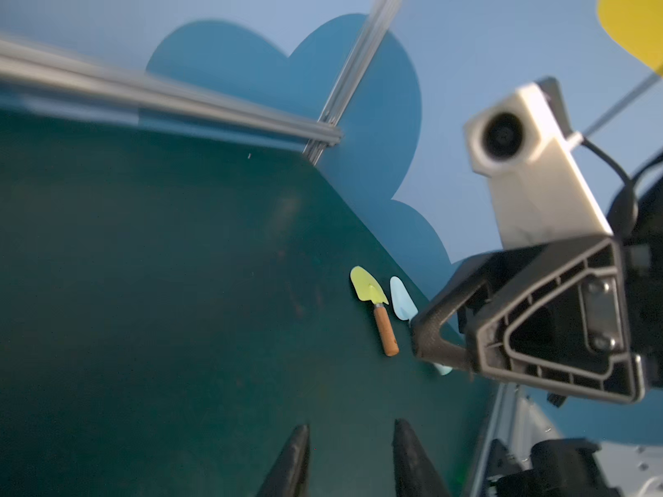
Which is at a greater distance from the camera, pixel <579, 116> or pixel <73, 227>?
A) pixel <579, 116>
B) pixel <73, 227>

A

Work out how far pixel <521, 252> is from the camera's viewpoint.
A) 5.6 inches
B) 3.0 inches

A

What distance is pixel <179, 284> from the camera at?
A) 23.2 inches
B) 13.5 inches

B

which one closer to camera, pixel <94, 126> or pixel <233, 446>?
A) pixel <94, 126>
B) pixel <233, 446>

B

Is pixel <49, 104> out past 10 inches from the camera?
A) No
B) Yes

B

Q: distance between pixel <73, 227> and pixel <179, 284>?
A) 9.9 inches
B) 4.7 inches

B

